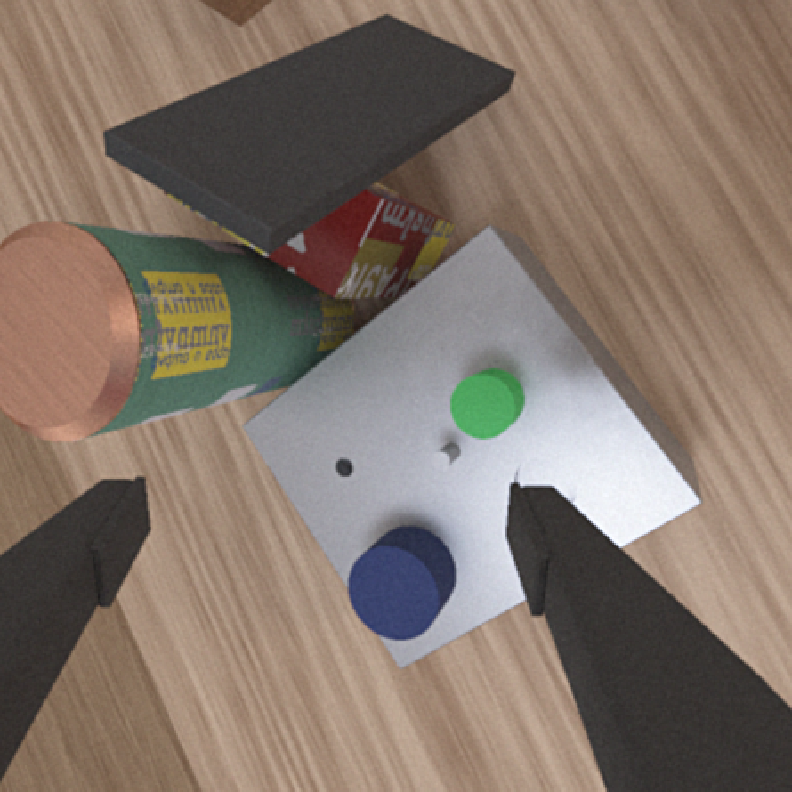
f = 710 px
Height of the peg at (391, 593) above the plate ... 0.020 m
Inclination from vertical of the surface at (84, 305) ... 90 degrees
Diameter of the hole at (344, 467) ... 0.006 m
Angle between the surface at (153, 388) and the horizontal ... 90 degrees
